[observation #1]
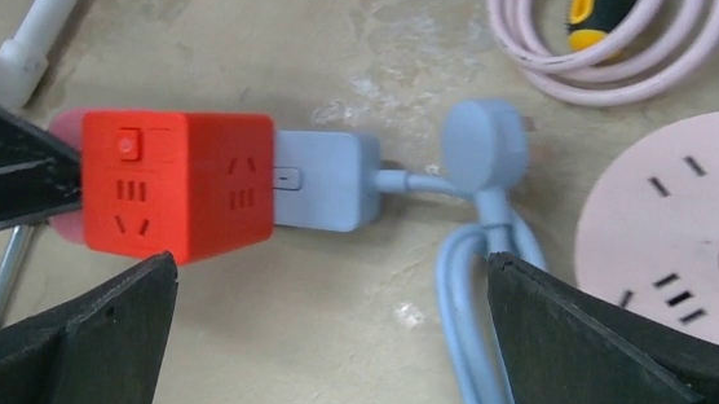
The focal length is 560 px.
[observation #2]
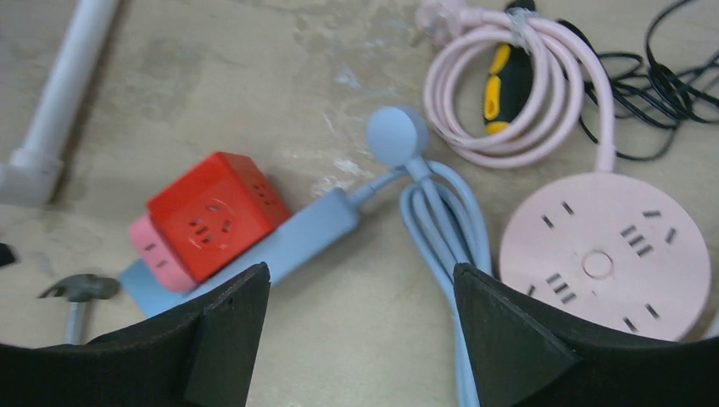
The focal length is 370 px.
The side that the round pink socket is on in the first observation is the left.
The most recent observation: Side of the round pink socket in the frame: right.
